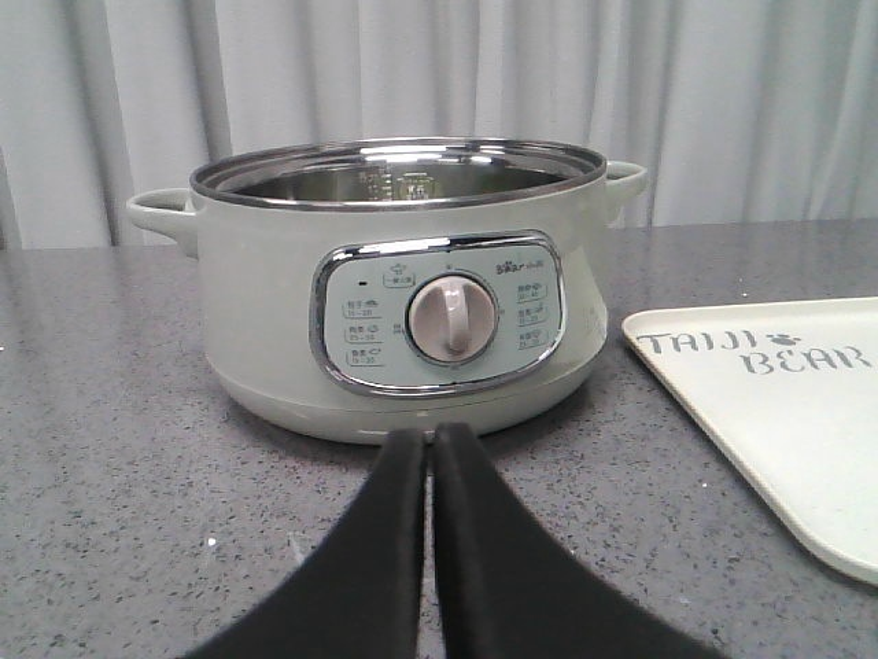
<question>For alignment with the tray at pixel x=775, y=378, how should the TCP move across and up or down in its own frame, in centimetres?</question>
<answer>To center the tray at pixel x=775, y=378 on the tool axis, the gripper moves 21.6 cm right and 12.2 cm down.</answer>
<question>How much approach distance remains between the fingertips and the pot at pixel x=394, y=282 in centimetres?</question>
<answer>The remaining forward travel before the fingers are even with the pot at pixel x=394, y=282 is 17.8 cm.</answer>
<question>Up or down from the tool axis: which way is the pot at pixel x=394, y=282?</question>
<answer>In the tool frame, the vertical direction toward the pot at pixel x=394, y=282 is down.</answer>
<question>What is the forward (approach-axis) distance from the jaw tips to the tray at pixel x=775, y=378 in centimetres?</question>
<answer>Counting only the direction the gripper points, the tray at pixel x=775, y=378 is ahead of the jaw tips by 26.1 cm.</answer>
